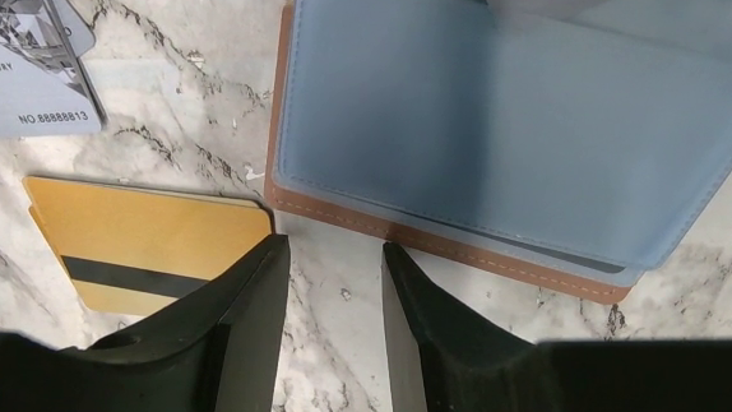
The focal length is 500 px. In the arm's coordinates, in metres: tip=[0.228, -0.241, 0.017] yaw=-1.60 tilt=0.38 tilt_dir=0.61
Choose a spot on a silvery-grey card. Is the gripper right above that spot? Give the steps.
Silvery-grey card: pixel (13, 82)
Spot straight below the gripper: (336, 242)
Offset right in the picture ≈ -0.093 m
Offset up in the picture ≈ 0.046 m
Picture right, in the arm's axes = (cos(yaw), sin(yaw)) = (cos(-1.60), sin(-1.60)) = (-0.029, -1.000)
Picture up, in the arm's axes = (-sin(yaw), cos(yaw)) = (1.000, -0.029)
Move = offset right * picture right + offset up * picture up = -0.093 * (-0.029, -1.000) + 0.046 * (1.000, -0.029) = (0.049, 0.092) m
Goal = tip + move = (0.228, -0.241) + (0.049, 0.092) = (0.277, -0.149) m
Distance to move = sqrt(0.049^2 + 0.092^2) = 0.104 m
Lined up (within 0.02 m)? 0.104 >= 0.02, so no
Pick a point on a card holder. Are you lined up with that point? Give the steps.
Card holder: pixel (571, 139)
Spot straight below the gripper: (336, 242)
Offset right in the picture ≈ 0.057 m
Offset up in the picture ≈ 0.048 m
Picture right, in the arm's axes = (cos(yaw), sin(yaw)) = (cos(-1.60), sin(-1.60)) = (-0.029, -1.000)
Picture up, in the arm's axes = (-sin(yaw), cos(yaw)) = (1.000, -0.029)
Move = offset right * picture right + offset up * picture up = 0.057 * (-0.029, -1.000) + 0.048 * (1.000, -0.029) = (0.046, -0.058) m
Goal = tip + move = (0.228, -0.241) + (0.046, -0.058) = (0.274, -0.299) m
Distance to move = sqrt(0.046^2 + (-0.058)^2) = 0.074 m
Lined up (within 0.02 m)? 0.074 >= 0.02, so no
